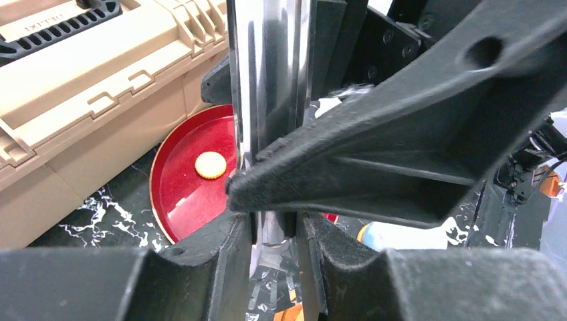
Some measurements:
[request] For alignment with the tan case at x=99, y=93, would you move the gripper left or right? Use a full sentence.
[reply] Relative to the end effector, the tan case falls on the left.
[request] How far in front of the tool tip does the tan case sit along the gripper's pointing direction, ignoring sideways offset? (Unit: centimetres) Use a full sentence.
[reply] For the fingertips to be even with the tan case, the arm must advance 16 centimetres.
[request] Determine whether the red tray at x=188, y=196 is within 80 centimetres of the end-effector fingertips.
[reply] Yes.
